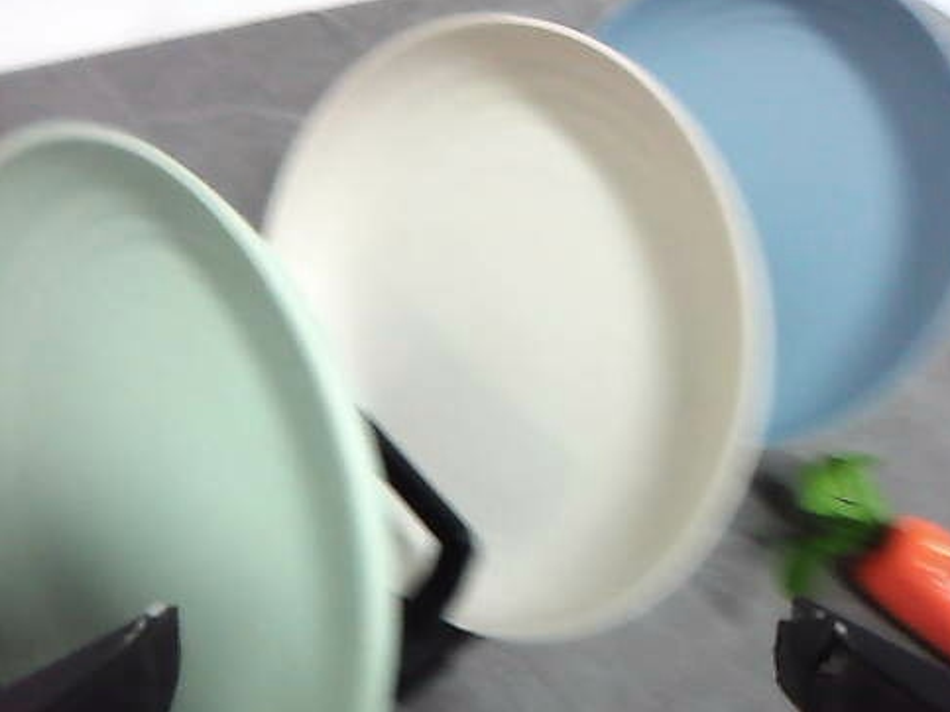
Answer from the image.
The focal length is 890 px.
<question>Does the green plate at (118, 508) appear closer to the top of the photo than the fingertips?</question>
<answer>yes</answer>
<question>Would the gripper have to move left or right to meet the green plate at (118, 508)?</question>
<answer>left</answer>
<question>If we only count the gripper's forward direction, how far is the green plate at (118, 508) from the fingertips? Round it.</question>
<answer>5 in</answer>
